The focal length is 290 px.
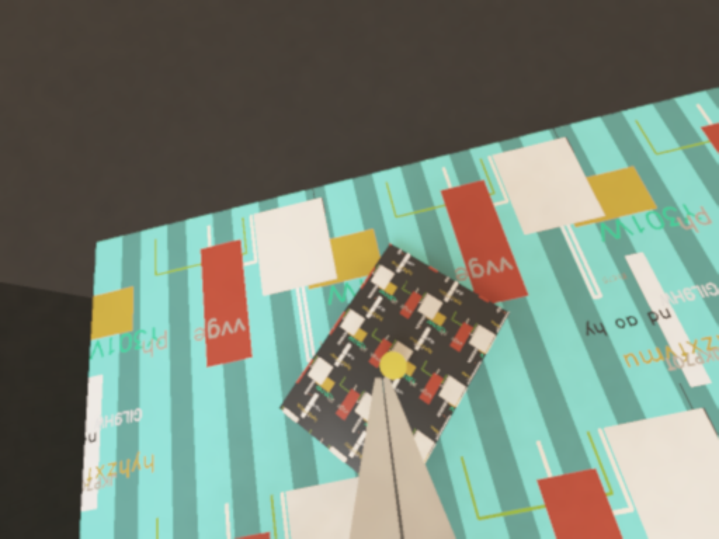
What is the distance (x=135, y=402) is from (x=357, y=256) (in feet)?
0.862

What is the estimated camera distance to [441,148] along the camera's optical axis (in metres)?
1.235

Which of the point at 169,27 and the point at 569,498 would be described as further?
the point at 169,27

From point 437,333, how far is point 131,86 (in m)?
2.093

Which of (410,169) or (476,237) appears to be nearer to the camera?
(476,237)

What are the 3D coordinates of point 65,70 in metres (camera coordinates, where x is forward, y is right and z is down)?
(1.628, -1.662, -1.122)

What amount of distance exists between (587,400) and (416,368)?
147 mm

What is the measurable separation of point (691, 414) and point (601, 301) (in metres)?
0.105

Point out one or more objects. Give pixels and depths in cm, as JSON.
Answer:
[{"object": "cylinder", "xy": [393, 365], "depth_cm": 22.3}, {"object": "book", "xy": [409, 326], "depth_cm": 25.4}]

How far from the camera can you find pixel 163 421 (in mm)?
276

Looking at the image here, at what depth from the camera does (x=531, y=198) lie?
0.972 feet

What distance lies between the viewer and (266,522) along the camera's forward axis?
0.245 metres

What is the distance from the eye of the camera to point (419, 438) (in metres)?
0.230

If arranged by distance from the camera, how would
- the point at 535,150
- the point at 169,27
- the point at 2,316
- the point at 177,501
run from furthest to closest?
the point at 169,27
the point at 2,316
the point at 535,150
the point at 177,501

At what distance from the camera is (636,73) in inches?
48.41

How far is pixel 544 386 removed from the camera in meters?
0.250

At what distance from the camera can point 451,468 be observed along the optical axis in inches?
9.49

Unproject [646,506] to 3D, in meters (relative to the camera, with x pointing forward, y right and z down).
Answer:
(0.221, 0.220, 0.181)
